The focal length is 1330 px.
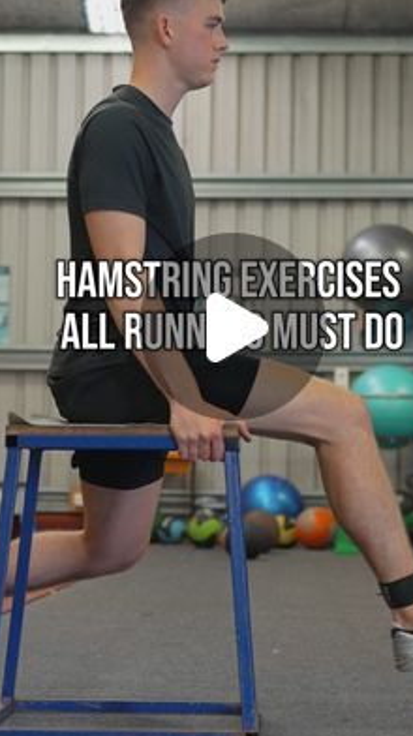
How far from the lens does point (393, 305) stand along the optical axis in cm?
824

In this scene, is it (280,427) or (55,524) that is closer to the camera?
(280,427)

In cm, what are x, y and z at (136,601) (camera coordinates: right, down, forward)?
(-28, 92, 526)

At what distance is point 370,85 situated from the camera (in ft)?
29.6

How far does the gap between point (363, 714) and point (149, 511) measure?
0.67 meters

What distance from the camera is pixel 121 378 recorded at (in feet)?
8.61

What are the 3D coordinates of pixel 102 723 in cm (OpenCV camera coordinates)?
(-21, 73, 277)

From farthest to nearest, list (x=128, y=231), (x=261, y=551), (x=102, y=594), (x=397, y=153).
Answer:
(x=397, y=153), (x=261, y=551), (x=102, y=594), (x=128, y=231)

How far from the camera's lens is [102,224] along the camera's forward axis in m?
2.52

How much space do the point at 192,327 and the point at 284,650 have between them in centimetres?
161

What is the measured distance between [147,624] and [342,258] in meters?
4.59

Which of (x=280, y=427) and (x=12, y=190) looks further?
(x=12, y=190)

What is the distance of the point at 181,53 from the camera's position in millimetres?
2766

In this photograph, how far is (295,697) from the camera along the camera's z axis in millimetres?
3122

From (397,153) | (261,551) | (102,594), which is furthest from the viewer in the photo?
(397,153)

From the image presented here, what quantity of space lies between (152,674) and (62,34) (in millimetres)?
6459

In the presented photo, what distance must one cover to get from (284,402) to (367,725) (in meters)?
0.75

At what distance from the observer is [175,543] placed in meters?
8.47

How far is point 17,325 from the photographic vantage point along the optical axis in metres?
9.05

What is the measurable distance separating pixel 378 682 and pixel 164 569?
3508 mm

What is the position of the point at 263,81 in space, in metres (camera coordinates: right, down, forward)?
(0.39, -1.98, 9.09)

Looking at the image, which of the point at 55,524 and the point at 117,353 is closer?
the point at 117,353

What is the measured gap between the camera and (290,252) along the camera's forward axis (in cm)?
862
